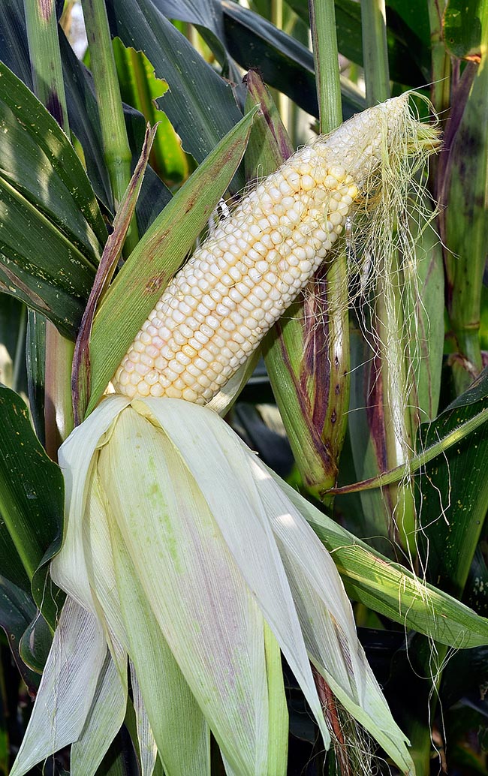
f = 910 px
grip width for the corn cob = 0.05 m
